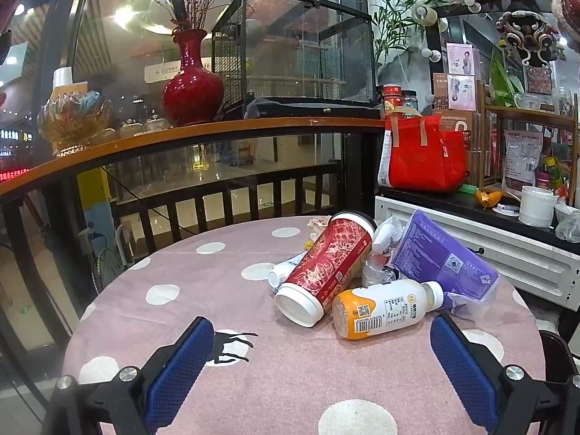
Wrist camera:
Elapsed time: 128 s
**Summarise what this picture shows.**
A gripper faces a round table holding a red patterned cup, a bottle and a purple package, with a red vase and a red bag on ledges behind.

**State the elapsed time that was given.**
128 s

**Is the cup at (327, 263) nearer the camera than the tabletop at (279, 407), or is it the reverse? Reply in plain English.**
Of the cup at (327, 263) and the tabletop at (279, 407), the camera is closer to the tabletop.

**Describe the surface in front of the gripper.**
It is a round table covered with a pinkish cloth that has white dots.

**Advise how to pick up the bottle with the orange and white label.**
Grip it gently around the middle of its body, since it is lying on its side and could roll.

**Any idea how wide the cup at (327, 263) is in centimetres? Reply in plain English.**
A grasp on the cup at (327, 263) requires a jaw opening of about 6.8 cm.

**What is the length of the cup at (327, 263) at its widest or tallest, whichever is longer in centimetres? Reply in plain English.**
The actual length of the cup at (327, 263) is close to 17.7 cm.

